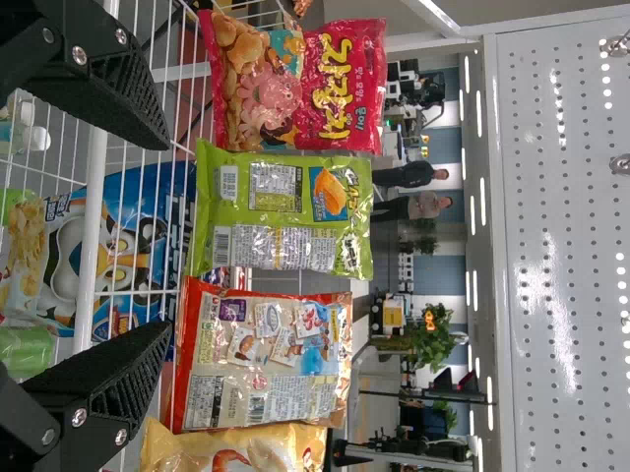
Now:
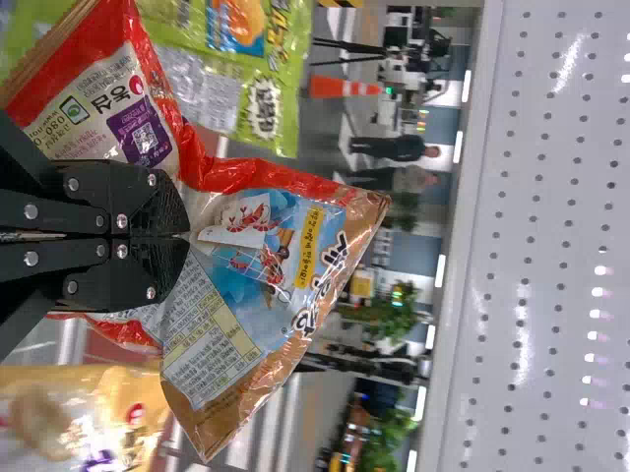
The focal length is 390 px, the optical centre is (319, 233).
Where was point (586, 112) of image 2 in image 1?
[568, 211]
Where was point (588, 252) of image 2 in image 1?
[588, 302]
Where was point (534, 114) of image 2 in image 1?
[534, 216]
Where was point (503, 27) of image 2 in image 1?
[504, 161]
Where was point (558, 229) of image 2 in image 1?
[565, 290]
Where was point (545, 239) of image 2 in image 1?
[558, 297]
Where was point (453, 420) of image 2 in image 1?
[519, 428]
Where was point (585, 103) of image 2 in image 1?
[566, 206]
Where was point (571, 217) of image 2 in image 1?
[572, 281]
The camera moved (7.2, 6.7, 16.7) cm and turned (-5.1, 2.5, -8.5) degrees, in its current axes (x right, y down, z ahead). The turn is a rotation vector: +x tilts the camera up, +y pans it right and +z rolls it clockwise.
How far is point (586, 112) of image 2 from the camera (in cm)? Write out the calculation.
In image 1: (568, 211)
Lens distortion: small
With the camera's turn undone = (568, 211) rotated by (5.1, -2.5, 8.5) degrees = (549, 212)
Disparity in y = 212 - 112 = 100 px
Pixels from centre = 212 - 233 = -21 px
Depth = (focal length × move down - pixels from centre × move ahead) / disparity = (390 × 6.7 - (-21) × 16.7) / 100 = (2613 - (-350.7)) / 100 = 2963.7 / 100 = 29.6 cm
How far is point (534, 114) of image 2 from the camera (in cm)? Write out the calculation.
In image 1: (534, 216)
Lens distortion: small
With the camera's turn undone = (534, 216) rotated by (5.1, -2.5, 8.5) degrees = (516, 212)
Disparity in y = 212 - 114 = 98 px
Pixels from centre = 212 - 233 = -21 px
Depth = (focal length × move down - pixels from centre × move ahead) / disparity = (390 × 6.7 - (-21) × 16.7) / 98 = (2613 - (-350.7)) / 98 = 2963.7 / 98 = 30.2 cm
